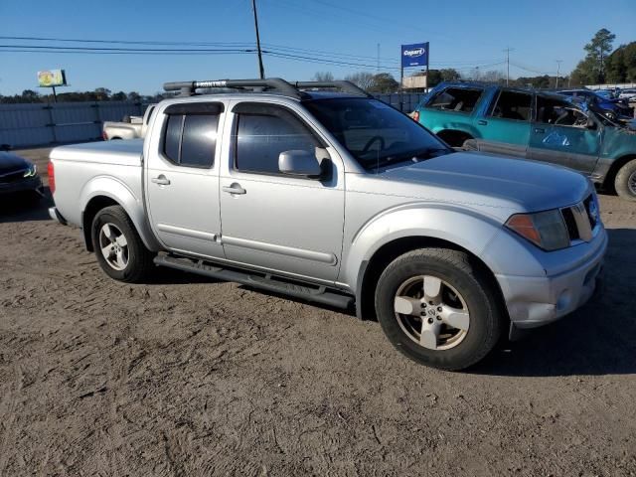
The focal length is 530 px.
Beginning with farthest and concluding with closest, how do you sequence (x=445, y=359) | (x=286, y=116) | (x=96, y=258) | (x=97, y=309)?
(x=96, y=258), (x=97, y=309), (x=286, y=116), (x=445, y=359)

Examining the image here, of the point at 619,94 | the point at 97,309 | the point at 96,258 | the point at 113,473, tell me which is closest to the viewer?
the point at 113,473

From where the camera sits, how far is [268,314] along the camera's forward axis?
4.54m

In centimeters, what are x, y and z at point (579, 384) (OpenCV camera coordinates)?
(163, 91, 332)

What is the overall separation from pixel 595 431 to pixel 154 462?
2.34m

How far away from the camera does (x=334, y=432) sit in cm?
295

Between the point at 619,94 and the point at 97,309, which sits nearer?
the point at 97,309

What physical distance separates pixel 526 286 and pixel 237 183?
2269 millimetres

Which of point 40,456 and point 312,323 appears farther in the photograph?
point 312,323

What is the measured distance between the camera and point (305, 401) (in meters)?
3.26

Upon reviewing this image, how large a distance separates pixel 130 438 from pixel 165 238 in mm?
2236

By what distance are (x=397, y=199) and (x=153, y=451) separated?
2.08 meters

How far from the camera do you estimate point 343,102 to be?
4.41 metres

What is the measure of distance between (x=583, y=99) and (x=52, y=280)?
8.85m

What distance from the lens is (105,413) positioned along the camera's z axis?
10.5ft

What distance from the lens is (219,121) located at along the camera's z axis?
441 centimetres

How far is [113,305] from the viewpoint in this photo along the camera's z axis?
16.1 ft

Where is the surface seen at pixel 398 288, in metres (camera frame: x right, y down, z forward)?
(0.53, 0.33, 3.53)

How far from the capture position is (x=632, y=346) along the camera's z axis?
3.70 m

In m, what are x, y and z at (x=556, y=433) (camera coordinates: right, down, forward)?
(1.28, 1.05, 2.86)

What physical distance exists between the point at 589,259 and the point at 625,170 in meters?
6.05

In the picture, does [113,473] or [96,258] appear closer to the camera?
[113,473]

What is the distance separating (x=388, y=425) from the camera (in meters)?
2.99
